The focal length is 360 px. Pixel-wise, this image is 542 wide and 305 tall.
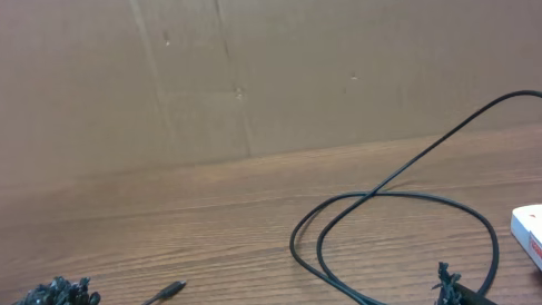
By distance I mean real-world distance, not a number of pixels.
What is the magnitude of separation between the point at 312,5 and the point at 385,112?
0.674 feet

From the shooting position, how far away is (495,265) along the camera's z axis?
1.045 ft

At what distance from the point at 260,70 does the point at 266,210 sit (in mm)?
243

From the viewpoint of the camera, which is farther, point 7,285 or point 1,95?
point 1,95

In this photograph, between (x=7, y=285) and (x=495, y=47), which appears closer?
(x=7, y=285)

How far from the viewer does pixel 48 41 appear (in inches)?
25.10

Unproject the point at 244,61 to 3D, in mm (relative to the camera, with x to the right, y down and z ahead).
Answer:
(-44, -148, 599)

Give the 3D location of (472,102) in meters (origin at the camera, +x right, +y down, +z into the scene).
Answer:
(0.313, -0.077, 0.569)

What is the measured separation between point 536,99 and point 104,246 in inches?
26.22

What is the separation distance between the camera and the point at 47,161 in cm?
73.9

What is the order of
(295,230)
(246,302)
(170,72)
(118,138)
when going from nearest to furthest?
(246,302) → (295,230) → (170,72) → (118,138)

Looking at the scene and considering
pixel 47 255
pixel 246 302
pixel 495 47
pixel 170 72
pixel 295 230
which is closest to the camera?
pixel 246 302

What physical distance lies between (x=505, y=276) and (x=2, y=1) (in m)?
0.826

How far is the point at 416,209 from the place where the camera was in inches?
16.58

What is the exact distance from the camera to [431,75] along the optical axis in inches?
22.14

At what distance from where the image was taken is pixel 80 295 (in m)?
0.089

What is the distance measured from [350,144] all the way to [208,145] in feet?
0.834

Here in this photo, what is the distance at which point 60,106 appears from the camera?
0.684 meters

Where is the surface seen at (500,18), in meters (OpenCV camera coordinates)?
(0.323, -0.189, 0.520)

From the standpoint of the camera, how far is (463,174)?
47.0 centimetres

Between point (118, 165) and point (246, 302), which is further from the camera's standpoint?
point (118, 165)

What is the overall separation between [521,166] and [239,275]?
379 mm

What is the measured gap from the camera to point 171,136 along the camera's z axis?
672 millimetres
